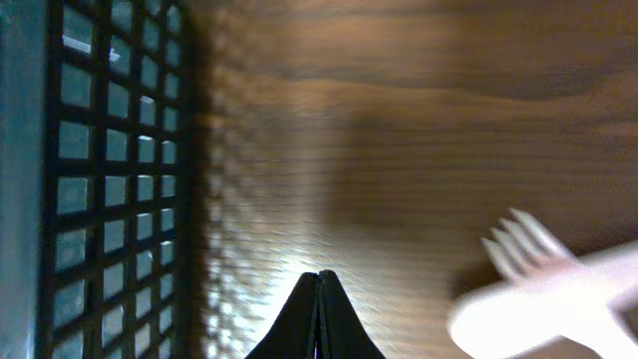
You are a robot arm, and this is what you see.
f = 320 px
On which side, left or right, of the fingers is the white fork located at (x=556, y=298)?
right

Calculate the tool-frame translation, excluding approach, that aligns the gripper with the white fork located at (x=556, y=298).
right by 9.5 centimeters, then down by 2.5 centimeters

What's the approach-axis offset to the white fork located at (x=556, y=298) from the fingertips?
2.4 centimeters

